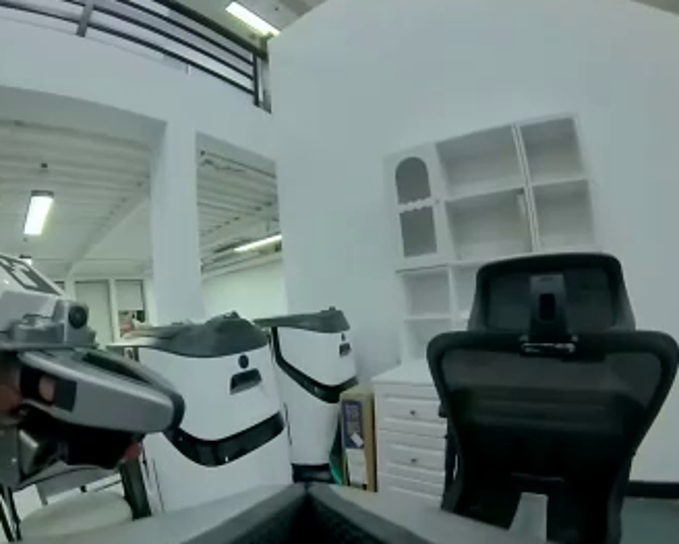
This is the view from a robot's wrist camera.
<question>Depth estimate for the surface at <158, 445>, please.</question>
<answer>0.80 meters</answer>
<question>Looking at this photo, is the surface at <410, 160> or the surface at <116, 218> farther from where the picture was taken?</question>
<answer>the surface at <116, 218></answer>
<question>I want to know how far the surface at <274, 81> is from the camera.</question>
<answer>2.45 meters</answer>
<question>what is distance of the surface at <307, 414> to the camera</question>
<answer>1.38 meters</answer>
